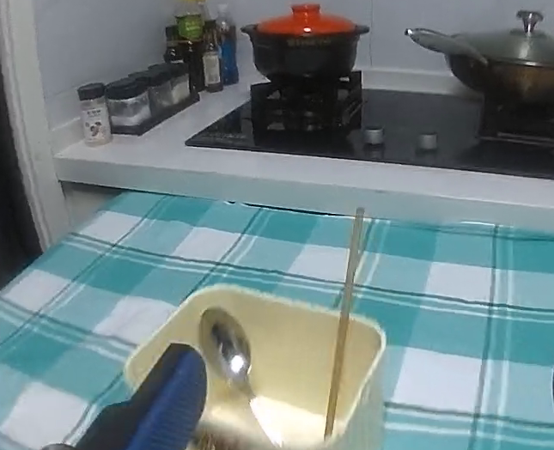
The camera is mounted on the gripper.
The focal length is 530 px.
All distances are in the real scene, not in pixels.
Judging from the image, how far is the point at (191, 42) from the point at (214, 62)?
7.6cm.
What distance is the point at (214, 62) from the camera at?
122.7cm.
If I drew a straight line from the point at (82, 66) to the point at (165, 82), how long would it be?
19.0cm.
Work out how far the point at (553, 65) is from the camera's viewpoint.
70.7cm.
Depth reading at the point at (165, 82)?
107.7cm.
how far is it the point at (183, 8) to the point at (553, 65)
89.9cm.
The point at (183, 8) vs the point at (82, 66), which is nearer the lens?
The point at (82, 66).
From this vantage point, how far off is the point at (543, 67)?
71.0cm.
